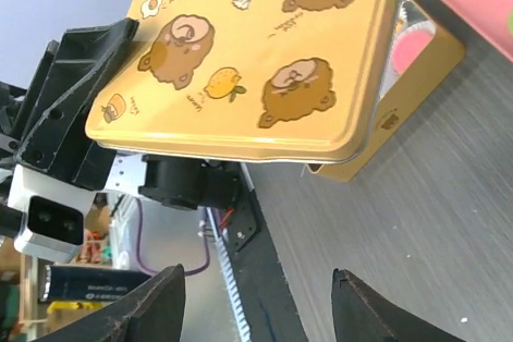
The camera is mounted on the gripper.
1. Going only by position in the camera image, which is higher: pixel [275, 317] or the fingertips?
The fingertips.
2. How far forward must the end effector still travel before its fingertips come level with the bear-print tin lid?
About 0.113 m.
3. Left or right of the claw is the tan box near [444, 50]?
Right.
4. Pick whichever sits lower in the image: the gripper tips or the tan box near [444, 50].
The gripper tips.
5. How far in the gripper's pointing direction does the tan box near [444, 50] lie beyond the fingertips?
About 0.291 m.
